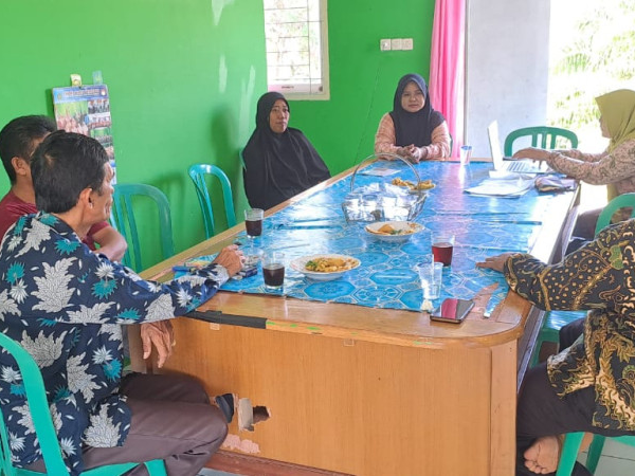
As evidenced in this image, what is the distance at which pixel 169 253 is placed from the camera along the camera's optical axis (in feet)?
9.00

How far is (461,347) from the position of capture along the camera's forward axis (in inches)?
58.3

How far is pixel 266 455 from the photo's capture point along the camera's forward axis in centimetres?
195

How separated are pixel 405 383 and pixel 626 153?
1.86m

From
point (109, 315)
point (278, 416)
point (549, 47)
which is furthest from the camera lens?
point (549, 47)

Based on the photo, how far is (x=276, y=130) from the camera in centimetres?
404

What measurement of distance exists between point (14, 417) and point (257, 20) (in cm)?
340

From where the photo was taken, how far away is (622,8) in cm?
525

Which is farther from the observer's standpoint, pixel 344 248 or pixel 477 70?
pixel 477 70

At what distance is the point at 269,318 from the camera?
5.38 ft

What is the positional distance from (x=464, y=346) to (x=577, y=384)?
42 cm

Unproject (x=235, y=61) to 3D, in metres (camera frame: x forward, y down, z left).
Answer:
(4.19, -1.09, 0.51)

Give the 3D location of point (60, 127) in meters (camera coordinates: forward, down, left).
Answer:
(2.79, -0.46, 1.06)

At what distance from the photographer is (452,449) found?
173cm

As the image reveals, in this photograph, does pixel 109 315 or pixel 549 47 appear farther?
pixel 549 47

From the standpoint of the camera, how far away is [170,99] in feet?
11.8

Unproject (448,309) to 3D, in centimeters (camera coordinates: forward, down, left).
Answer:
(162, 17, -31)

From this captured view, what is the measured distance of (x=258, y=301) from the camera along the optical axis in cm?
175

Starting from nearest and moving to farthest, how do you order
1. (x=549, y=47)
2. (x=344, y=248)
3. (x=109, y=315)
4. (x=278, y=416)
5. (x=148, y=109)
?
(x=109, y=315) < (x=278, y=416) < (x=344, y=248) < (x=148, y=109) < (x=549, y=47)

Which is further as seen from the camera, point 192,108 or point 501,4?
point 501,4

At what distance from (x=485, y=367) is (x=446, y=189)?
1.56 m

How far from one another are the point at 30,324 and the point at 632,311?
1395 mm

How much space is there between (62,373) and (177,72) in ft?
7.63
